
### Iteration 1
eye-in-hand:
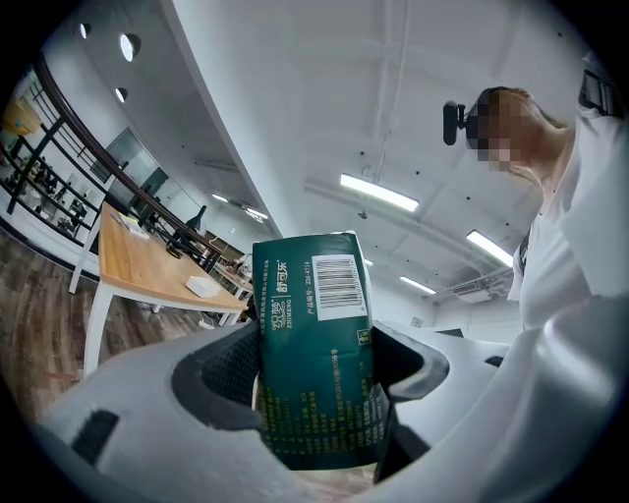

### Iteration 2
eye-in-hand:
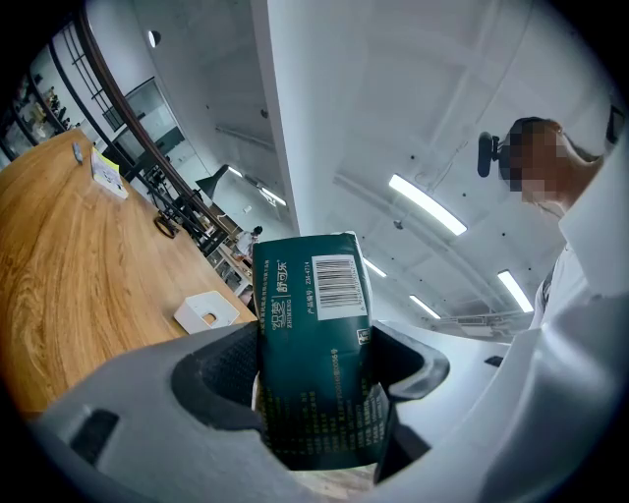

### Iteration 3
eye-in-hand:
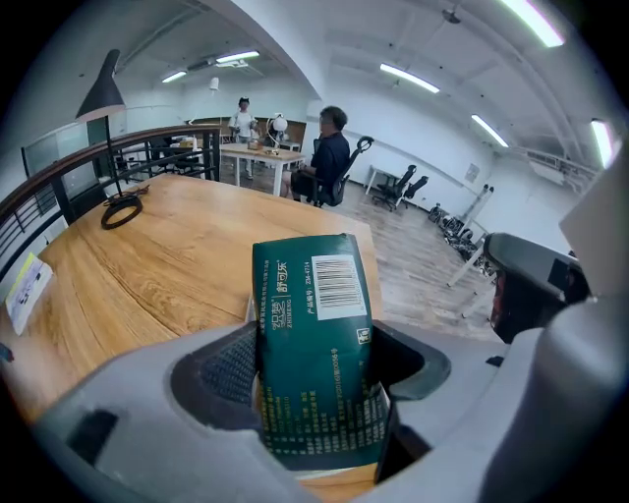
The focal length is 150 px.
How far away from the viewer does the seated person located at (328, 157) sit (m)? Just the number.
1.23
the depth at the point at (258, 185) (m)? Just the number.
2.52
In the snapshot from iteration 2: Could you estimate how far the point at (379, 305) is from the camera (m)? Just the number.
4.76
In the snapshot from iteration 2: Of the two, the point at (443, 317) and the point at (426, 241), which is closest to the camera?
point at (426, 241)
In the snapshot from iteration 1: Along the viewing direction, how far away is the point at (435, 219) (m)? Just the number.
2.60
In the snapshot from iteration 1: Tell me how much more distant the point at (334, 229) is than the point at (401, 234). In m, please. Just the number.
1.28
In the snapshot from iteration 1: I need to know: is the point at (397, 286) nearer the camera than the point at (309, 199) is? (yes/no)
no
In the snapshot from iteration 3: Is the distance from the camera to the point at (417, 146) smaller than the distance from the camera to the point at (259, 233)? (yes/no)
no
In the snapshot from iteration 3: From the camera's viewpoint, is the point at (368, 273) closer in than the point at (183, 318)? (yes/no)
no
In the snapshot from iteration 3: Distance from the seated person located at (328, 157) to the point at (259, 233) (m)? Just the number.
1.25
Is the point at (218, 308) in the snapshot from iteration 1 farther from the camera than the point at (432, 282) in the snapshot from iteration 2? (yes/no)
no
